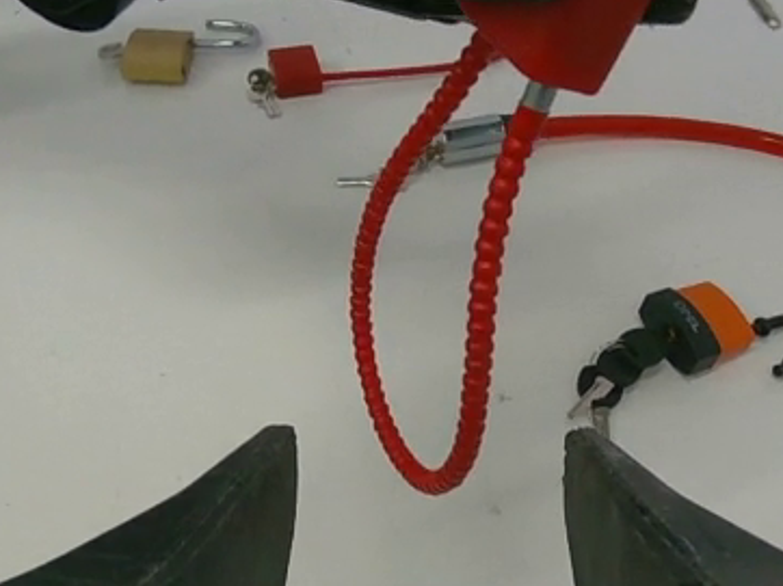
<question>Where is the orange padlock near (x=701, y=331) left-right relative to the gripper fingers, and how far? Answer in mm.</question>
<answer>Right by 132 mm.</answer>
<question>Find the distance between the orange padlock near (x=701, y=331) and the camera. Answer in mm.</question>
<answer>418 mm.</answer>
